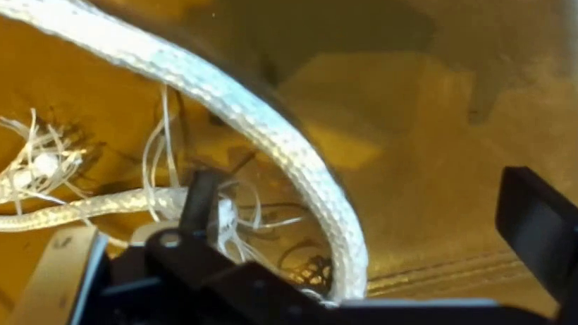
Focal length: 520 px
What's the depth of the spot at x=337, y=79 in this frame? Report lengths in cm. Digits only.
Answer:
18.1
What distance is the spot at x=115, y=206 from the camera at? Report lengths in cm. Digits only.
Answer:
19.5
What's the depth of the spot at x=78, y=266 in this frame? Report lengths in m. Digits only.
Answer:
0.105
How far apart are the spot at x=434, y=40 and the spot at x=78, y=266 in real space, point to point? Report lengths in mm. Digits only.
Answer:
132
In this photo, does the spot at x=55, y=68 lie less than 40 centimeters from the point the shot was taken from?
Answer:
yes
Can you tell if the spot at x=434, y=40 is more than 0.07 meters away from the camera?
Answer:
yes
